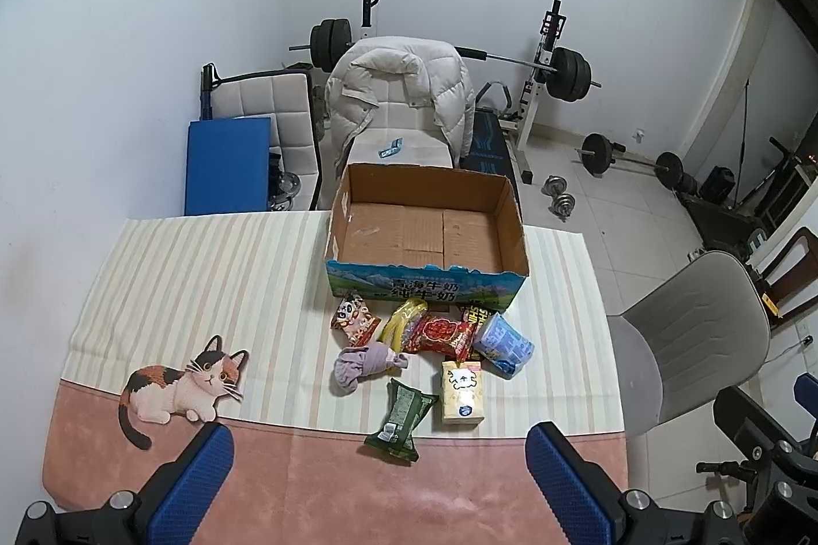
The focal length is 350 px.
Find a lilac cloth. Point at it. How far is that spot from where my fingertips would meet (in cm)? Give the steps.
Where the fingertips would meet: pixel (380, 408), depth ≈ 13.1 cm
Lilac cloth: pixel (371, 359), depth ≈ 52.0 cm
Forward = object depth - fingertip depth = 52.0 - 13.1 = 38.9 cm
Right of the fingertips ≈ -1.3 cm
Down from the fingertips ≈ 2.9 cm
Total distance = √(forward² + right² + down²) = √(38.9² + (-1.3)² + 2.9²) = 39.0 cm
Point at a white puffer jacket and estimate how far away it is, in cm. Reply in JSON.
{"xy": [432, 70], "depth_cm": 109.2}
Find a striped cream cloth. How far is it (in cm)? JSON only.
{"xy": [176, 284], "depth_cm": 62.9}
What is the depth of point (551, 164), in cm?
186.7
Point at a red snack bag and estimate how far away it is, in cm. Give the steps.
Pixel: (445, 335)
Opposite edges: (413, 331), (472, 342)
Apparent size = √((472 - 413)² + (342 - 331)²) = 60 px
Real size ≈ 9.6 cm
Depth = focal length · real size / apparent size = 350 · 9.6 / 60 = 56.0 cm
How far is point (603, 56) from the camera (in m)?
1.38
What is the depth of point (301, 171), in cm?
117.5
